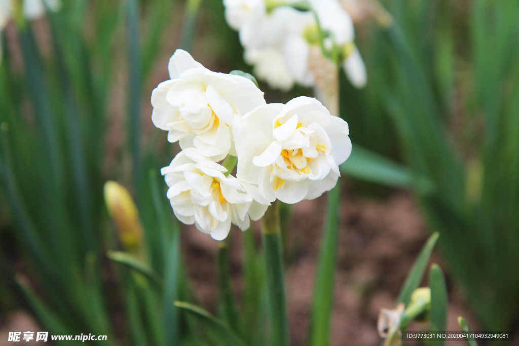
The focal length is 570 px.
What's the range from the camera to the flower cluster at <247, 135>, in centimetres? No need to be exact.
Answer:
about 19 cm
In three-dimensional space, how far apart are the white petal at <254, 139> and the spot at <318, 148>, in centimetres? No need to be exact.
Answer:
about 2 cm
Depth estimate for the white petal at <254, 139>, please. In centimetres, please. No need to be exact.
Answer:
about 19 cm
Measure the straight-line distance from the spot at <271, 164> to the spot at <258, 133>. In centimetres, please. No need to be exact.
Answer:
about 1 cm
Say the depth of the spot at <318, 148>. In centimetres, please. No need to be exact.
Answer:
about 19 cm
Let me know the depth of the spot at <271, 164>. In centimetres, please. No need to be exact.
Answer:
about 19 cm
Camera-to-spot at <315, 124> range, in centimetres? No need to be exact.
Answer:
about 19 cm
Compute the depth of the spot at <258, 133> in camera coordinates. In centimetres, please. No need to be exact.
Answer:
about 19 cm
